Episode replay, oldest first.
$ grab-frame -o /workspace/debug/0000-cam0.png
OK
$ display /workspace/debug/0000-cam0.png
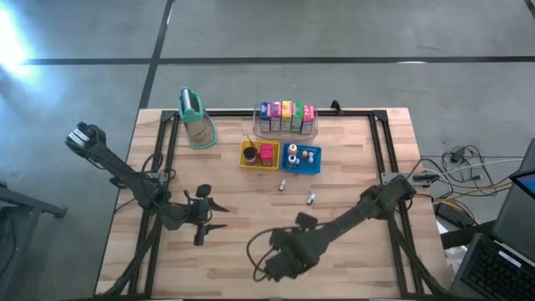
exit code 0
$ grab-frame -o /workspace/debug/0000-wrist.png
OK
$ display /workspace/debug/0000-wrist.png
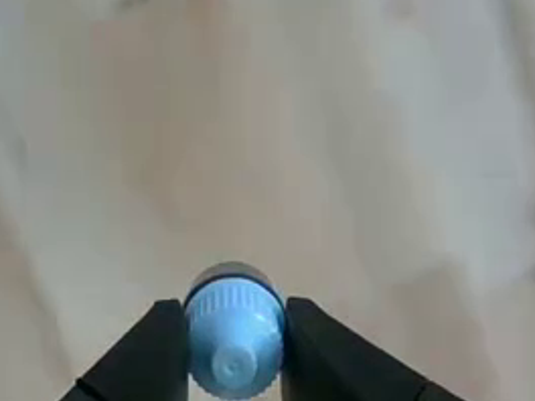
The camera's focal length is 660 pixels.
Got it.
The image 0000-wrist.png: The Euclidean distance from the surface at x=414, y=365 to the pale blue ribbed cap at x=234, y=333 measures 0.17 m.
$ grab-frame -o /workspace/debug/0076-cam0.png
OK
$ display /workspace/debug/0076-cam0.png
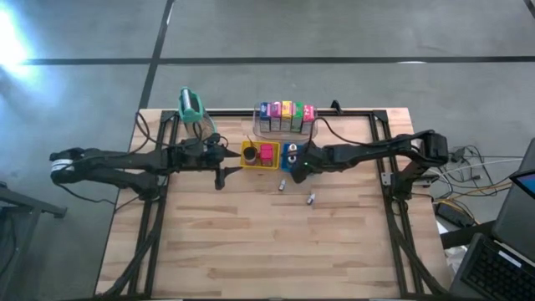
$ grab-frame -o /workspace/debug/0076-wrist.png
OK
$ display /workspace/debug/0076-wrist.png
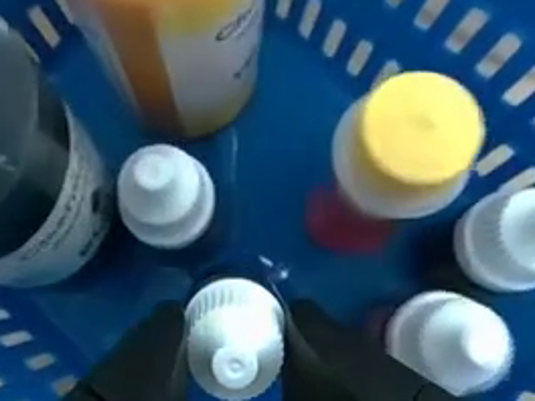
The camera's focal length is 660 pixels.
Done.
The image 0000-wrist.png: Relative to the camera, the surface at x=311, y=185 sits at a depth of 0.22 m.
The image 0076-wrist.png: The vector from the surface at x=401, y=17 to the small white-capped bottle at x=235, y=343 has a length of 0.07 m.
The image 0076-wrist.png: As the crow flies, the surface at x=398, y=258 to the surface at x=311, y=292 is 0.02 m.
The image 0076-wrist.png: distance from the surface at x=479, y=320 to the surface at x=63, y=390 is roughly 0.08 m
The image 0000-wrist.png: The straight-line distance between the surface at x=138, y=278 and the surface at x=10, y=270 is 0.04 m.
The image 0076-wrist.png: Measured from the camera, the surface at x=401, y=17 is 0.13 m away.
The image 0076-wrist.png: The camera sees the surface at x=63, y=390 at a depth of 0.13 m.
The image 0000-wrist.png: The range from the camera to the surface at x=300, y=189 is 0.22 m.
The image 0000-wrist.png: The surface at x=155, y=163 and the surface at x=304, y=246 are 0.06 m apart.
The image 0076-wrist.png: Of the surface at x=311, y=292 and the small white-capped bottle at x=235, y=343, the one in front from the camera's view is the small white-capped bottle at x=235, y=343.
